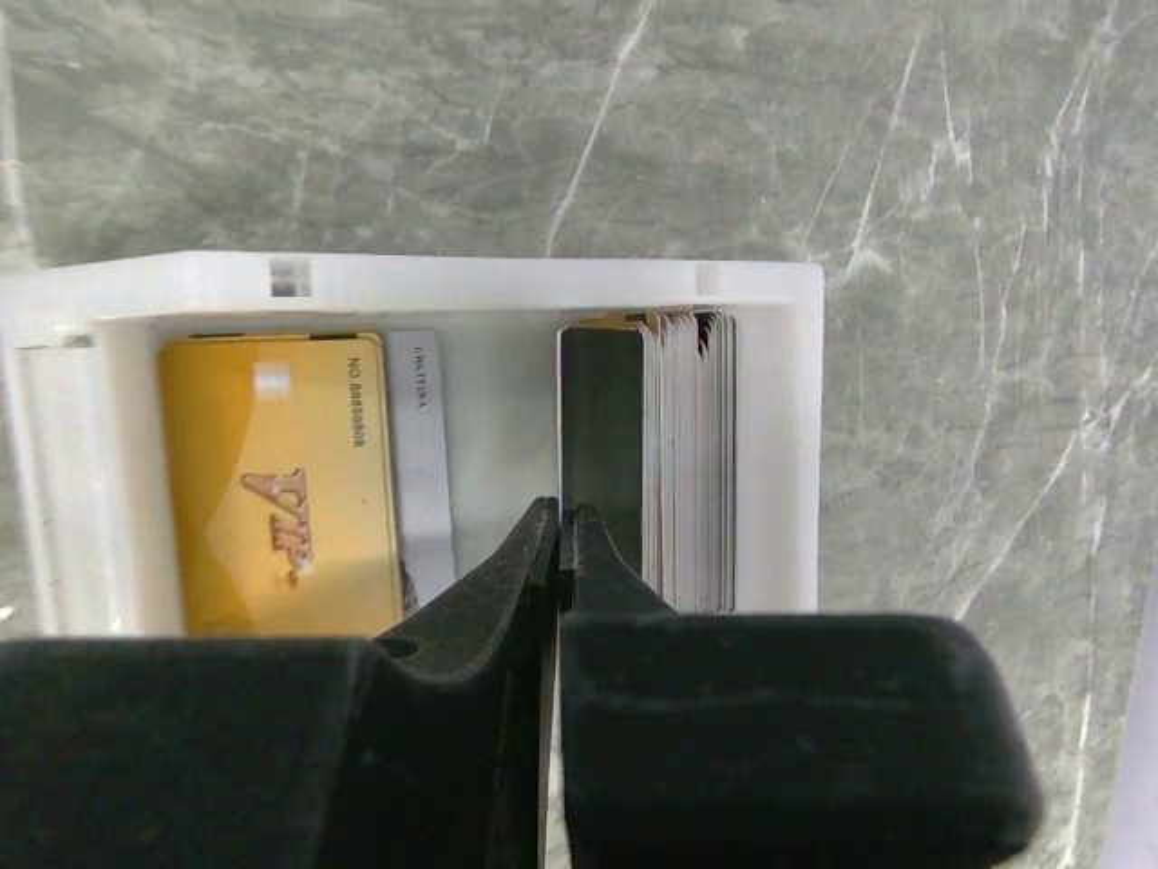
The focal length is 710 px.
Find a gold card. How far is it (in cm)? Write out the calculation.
Pixel: (275, 417)
Edges: (173, 495), (389, 478)
Size in pixels = √((389 − 173)² + (495 − 478)²) = 217 px
Actual size ≈ 5.4 cm
Depth = focal length × actual size / size in pixels = 710 × 5.4 / 217 = 17.7 cm
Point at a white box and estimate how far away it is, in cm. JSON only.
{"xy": [82, 326], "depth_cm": 14.0}
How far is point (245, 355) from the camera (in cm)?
18.3
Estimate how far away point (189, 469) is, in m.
0.181
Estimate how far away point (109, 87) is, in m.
0.176
